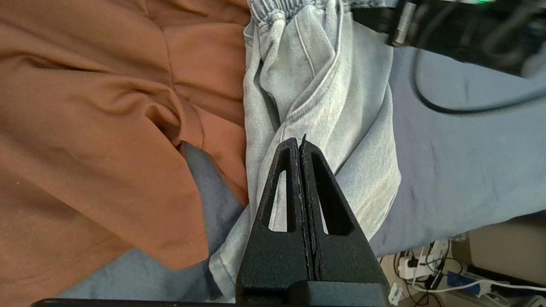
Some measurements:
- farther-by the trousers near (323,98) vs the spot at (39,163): 59 mm
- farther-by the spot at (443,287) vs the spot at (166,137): 1124 mm
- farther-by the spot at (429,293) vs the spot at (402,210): 896 mm
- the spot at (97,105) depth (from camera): 240 mm
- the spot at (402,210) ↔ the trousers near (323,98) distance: 293 mm
